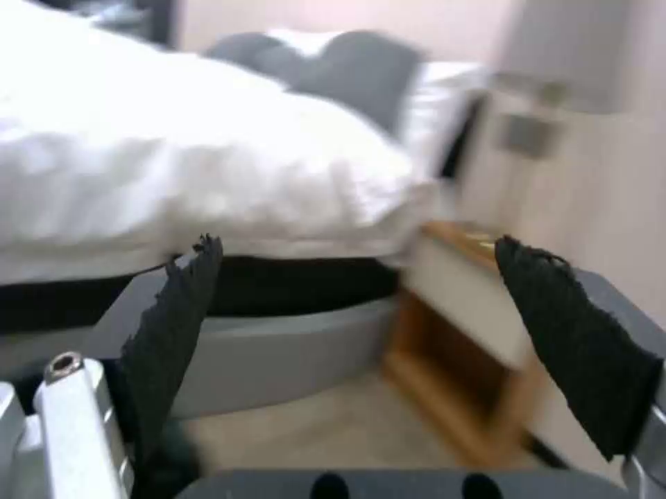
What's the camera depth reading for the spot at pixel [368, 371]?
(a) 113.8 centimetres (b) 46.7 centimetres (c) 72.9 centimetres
a
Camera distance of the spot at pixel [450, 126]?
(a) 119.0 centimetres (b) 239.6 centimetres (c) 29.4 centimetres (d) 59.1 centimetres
a
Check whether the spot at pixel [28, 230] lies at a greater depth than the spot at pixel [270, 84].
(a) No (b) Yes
a
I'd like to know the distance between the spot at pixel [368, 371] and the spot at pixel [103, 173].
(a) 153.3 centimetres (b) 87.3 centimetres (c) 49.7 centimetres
b
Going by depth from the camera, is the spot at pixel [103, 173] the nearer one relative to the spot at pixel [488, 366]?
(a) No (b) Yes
b
